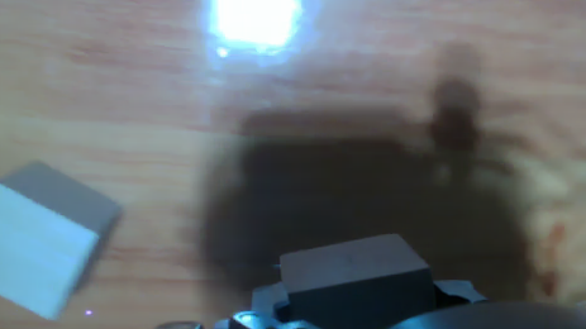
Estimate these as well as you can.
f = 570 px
The actual distance between the surface at (47, 265) and the surface at (160, 9) is close to 6.4 in.
Along the camera's viewing axis, the surface at (160, 9) is 13.5 in out.
Comparing how far the surface at (371, 175) and the surface at (61, 296) are from the camera, the farther is the surface at (371, 175).
